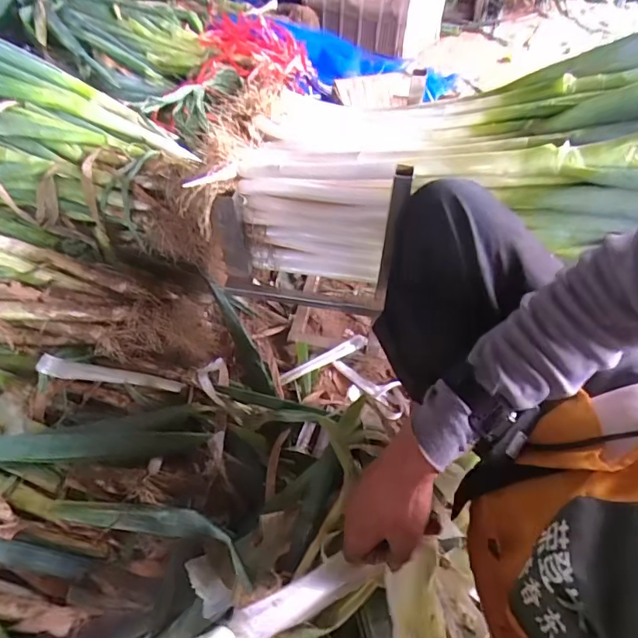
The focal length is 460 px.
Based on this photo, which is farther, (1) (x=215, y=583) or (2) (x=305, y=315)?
(2) (x=305, y=315)

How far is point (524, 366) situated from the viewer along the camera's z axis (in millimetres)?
387

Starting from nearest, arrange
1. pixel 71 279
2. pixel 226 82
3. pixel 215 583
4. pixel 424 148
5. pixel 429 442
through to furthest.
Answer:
pixel 429 442 < pixel 215 583 < pixel 424 148 < pixel 71 279 < pixel 226 82

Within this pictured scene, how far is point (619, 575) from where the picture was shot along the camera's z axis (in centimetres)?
31.0

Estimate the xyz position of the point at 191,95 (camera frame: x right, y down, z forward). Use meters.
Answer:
(-0.319, -0.558, 1.144)

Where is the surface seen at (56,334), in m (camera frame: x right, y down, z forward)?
(-0.470, 0.027, 0.818)

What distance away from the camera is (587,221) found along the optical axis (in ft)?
1.855

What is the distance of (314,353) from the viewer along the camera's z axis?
92.9 cm

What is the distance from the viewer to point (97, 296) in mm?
852

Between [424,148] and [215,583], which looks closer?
[215,583]

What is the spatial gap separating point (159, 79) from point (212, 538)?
1.141 meters

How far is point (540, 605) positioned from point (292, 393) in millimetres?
599

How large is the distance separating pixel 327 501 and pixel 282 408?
0.703ft

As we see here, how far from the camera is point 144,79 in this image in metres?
1.204

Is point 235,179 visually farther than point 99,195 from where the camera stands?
No

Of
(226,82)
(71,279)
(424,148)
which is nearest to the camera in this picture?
(424,148)

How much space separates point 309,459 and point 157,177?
615 mm

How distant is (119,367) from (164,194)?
35.2 cm

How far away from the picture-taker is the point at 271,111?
0.752m

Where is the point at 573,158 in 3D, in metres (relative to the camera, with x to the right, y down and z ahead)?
(0.296, -0.187, 0.533)

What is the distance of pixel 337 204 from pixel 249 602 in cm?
50.7

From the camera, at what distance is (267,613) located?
1.265 feet

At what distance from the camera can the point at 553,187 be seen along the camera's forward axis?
1.848 ft
